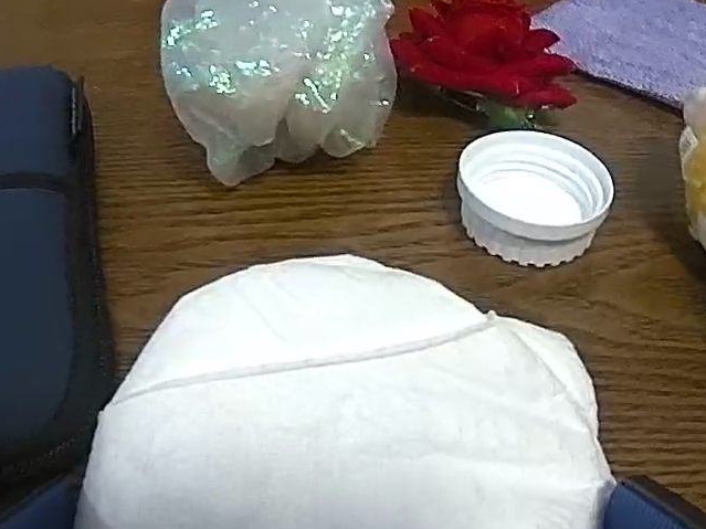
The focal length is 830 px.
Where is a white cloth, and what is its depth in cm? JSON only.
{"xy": [339, 445], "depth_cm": 12.6}
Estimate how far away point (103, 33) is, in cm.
30.6
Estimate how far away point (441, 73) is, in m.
0.23
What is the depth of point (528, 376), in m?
0.14
